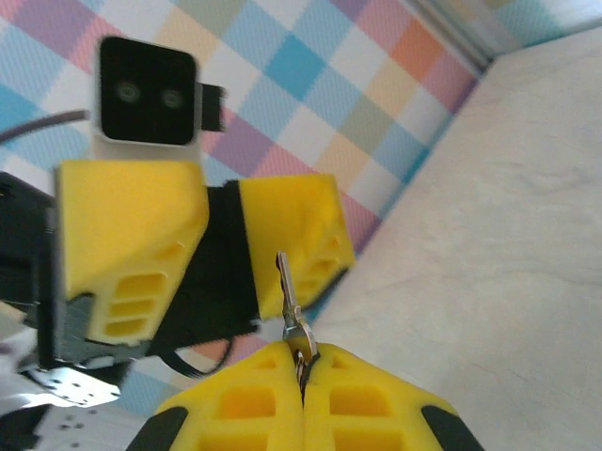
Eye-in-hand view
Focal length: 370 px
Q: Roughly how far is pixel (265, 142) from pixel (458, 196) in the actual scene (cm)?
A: 34.7 cm.
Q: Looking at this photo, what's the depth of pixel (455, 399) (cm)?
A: 38.9 cm.
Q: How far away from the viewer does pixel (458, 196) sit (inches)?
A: 22.3 in.
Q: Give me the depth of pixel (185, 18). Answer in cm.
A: 61.0 cm.
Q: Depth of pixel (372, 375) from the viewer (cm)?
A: 7.4 cm.
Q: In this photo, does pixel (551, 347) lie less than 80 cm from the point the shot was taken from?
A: Yes.
